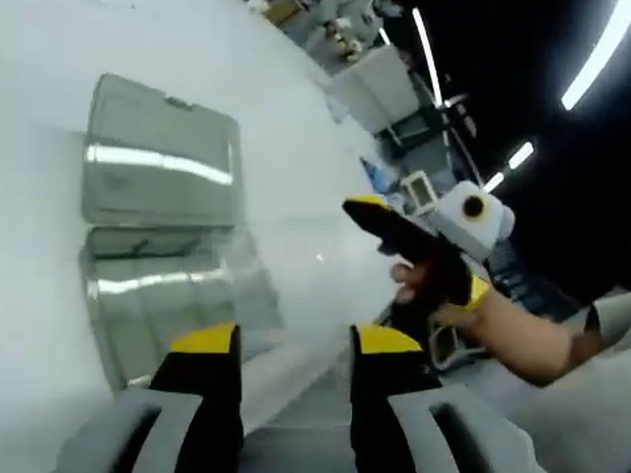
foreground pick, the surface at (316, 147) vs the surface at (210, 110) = surface at (210, 110)
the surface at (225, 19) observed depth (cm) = 57.1
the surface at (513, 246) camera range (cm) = 450.2
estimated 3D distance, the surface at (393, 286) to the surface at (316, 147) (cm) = 43.5
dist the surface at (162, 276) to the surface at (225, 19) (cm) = 73.2
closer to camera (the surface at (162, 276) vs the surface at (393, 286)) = surface at (162, 276)
